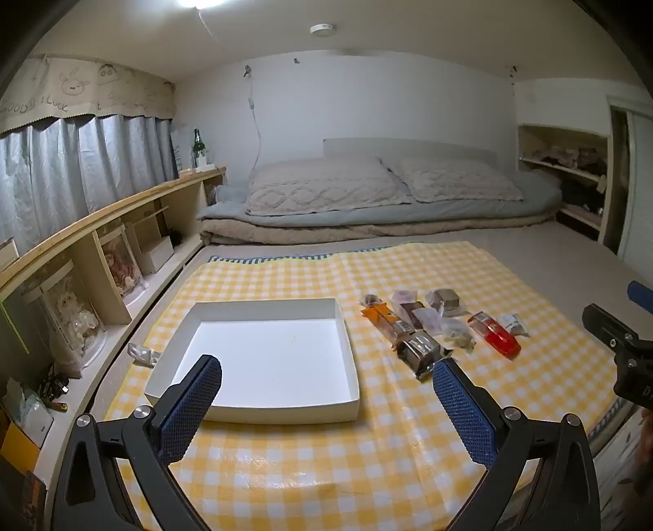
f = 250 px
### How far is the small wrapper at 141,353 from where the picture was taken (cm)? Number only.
43.8

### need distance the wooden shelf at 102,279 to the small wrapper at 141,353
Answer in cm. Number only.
26.5

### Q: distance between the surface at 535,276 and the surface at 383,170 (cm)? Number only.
92.6

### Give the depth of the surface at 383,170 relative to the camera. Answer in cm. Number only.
128.9

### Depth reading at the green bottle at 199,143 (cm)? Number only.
129.6

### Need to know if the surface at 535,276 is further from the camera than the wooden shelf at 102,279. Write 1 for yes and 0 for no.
1

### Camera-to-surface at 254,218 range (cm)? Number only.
108.8

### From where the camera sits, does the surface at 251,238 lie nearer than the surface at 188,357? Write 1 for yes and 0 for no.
0

